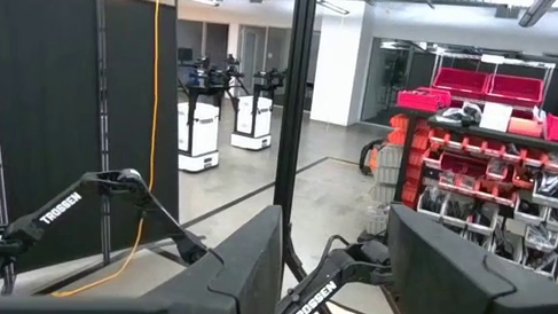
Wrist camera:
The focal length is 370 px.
depth of the surface at (206, 164)
Give it in m. Answer in JSON.
Answer:
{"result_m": 4.36}
how much further back is the surface at (38, 65) compared to the surface at (291, 112)
Give it in m. Answer in JSON.
Answer:
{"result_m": 1.26}
Report the depth value at the surface at (527, 91). Give it in m. Answer in JSON.
Answer:
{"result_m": 3.54}
Distance of the surface at (218, 220) from the lens (m)? Answer in JSON.
Answer:
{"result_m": 3.26}
Estimate the distance between the camera and the surface at (175, 169). Give it in m. Answer in JSON.
Answer:
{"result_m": 2.82}
Let me know the depth of the surface at (189, 172). Give it in m. Answer in JSON.
Answer:
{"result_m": 4.32}
